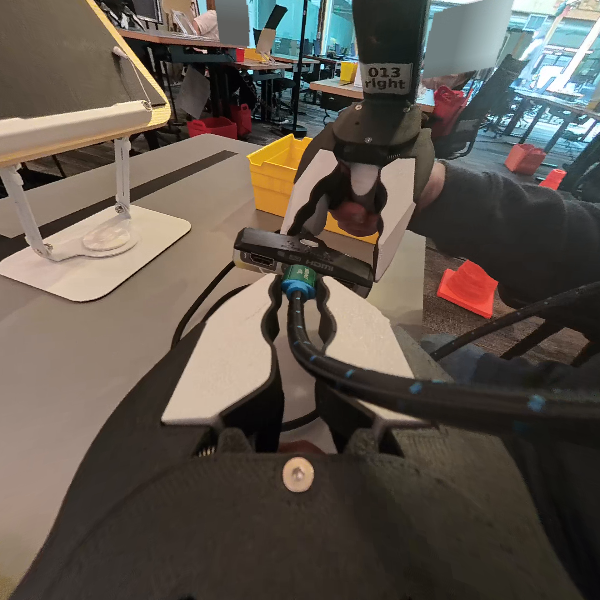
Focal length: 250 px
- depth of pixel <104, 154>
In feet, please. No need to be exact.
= 8
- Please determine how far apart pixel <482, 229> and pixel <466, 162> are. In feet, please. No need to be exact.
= 14
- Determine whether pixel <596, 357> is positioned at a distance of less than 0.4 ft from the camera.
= no
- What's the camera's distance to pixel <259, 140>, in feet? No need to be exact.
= 11
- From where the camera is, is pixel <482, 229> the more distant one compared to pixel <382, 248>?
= yes
